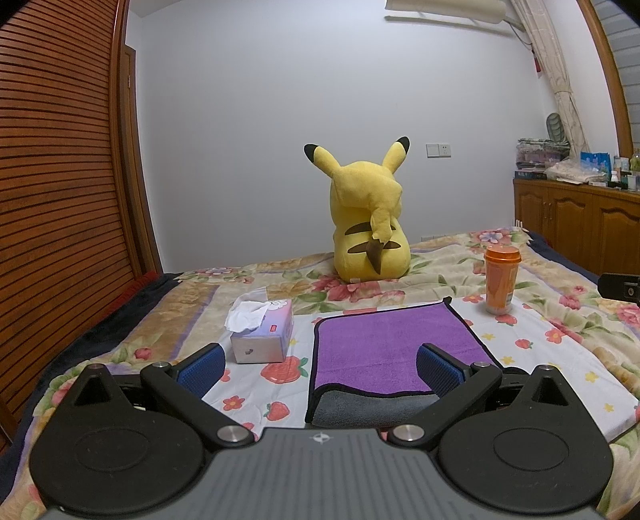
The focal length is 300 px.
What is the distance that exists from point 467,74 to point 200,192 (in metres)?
1.983

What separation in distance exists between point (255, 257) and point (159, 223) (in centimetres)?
74.2

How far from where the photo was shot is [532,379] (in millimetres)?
75

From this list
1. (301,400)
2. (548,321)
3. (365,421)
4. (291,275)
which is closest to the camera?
(365,421)

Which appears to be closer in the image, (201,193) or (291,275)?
(291,275)

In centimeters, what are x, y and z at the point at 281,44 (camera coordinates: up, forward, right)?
(148.6, 145.6, -26.6)

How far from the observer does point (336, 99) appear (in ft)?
5.236

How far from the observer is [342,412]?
329 mm

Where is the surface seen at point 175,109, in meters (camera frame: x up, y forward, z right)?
(1.115, 1.565, -0.982)

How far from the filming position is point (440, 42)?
143.7cm

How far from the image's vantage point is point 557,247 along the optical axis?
54.44 inches

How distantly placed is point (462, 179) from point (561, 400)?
6.592 feet

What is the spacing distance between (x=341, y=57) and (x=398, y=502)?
6.695 ft

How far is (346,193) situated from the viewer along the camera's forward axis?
800mm

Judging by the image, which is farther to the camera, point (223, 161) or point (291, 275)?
point (223, 161)

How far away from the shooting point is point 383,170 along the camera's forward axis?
0.863 m

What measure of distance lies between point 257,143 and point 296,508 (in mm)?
1894

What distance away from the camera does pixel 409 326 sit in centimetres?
55.6

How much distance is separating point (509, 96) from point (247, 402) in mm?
2346

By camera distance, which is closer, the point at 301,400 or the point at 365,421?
the point at 365,421

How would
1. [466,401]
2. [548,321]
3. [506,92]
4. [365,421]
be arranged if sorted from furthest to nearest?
[506,92] > [548,321] > [365,421] > [466,401]

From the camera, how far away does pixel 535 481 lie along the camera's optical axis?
3.6 centimetres

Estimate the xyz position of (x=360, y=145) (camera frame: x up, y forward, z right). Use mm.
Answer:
(806, 1696, 225)
